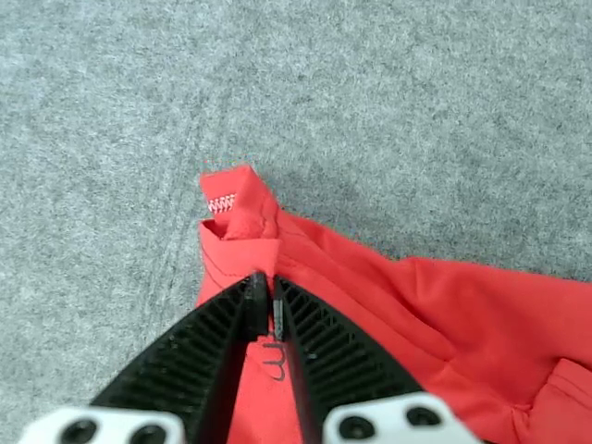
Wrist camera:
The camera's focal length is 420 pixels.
The 3D distance between the spot at pixel (260, 75) and the red shirt at (388, 315) comes to 15.2 cm.
Measured from the camera, the red shirt at (388, 315) is 20.4 cm away.
The spot at pixel (260, 75) appears at a camera distance of 24.6 cm.
Looking at the spot at pixel (550, 61) and the spot at pixel (252, 202), what sits nearer the lens is the spot at pixel (252, 202).
The spot at pixel (365, 65) lies at roughly 24.8 cm from the camera.
Between the spot at pixel (252, 202) and the spot at pixel (89, 263), the distance is 11.3 cm.
By my estimate, the spot at pixel (89, 263) is 23.6 cm from the camera.
